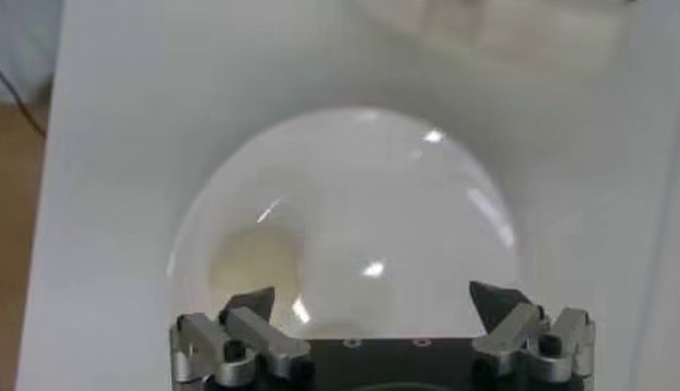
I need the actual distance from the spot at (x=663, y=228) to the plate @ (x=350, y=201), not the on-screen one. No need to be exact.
344 mm
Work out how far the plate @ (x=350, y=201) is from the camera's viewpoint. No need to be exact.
425 mm
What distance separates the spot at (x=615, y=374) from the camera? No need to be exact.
509 mm
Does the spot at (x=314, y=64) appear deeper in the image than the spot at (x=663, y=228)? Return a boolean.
False
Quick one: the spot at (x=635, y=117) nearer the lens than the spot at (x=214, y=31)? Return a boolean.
False
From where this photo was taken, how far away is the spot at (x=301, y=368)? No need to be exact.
151 mm
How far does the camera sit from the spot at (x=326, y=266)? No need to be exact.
430 mm
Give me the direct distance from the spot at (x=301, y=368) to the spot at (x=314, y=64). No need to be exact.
310 mm
